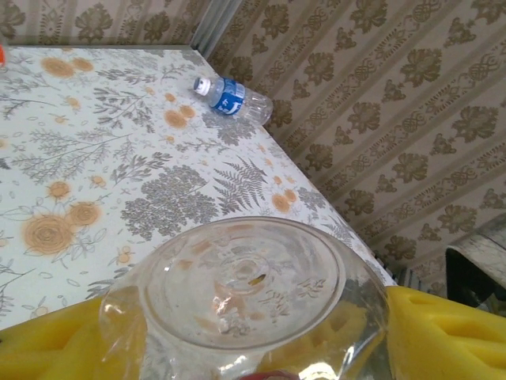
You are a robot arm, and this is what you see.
From this vantage point, how far off is the blue-labelled bottle seen at (227, 95)? Measure in cm. Roughly is fine. Tell me briefly. Looks like 58 cm.
What's the real length of the blue-labelled bottle seen at (227, 95), longest dimension? Measure in cm. Roughly is fine. Tell me briefly. 17 cm or so.
gripper aperture needed for the blue-labelled bottle seen at (227, 95)? Measure in cm. Roughly is fine. Tell me briefly. The blue-labelled bottle seen at (227, 95): about 6 cm.
